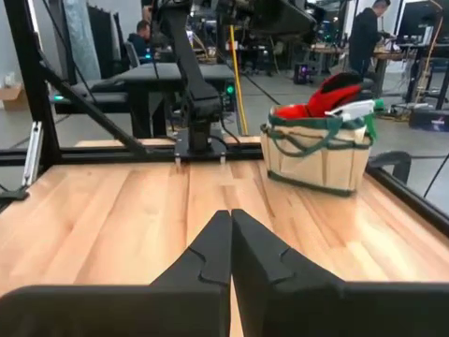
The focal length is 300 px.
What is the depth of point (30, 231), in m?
0.481
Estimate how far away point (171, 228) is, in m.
0.481
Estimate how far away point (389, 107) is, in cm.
447.4
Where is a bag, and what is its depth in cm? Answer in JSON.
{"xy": [314, 148], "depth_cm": 53.6}
